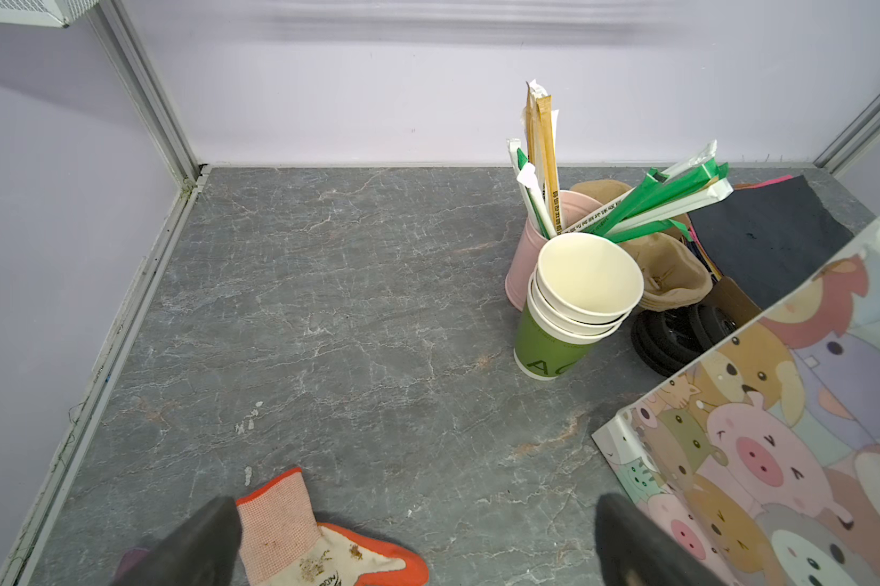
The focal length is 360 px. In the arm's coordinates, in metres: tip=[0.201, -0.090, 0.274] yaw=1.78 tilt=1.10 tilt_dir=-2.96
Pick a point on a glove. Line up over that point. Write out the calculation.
Glove: pixel (312, 564)
Spot straight below the gripper: (393, 571)
Gap right in the picture ≈ -0.067 m
Gap up in the picture ≈ 0.005 m
Picture right, in the arm's axes = (cos(yaw), sin(yaw)) = (cos(1.78), sin(1.78)) = (-0.208, 0.978)
Picture up, in the arm's axes = (-sin(yaw), cos(yaw)) = (-0.978, -0.208)
Move = gap right × picture right + gap up × picture up = -0.067 × (-0.208, 0.978) + 0.005 × (-0.978, -0.208) = (0.009, -0.067) m
New position = tip + move = (0.201, -0.090) + (0.009, -0.067) = (0.210, -0.157) m
Distance to move = √(0.009² + (-0.067)²) = 0.068 m
Lined up before the move (within 0.02 m)? 0.068 ≥ 0.02, so no
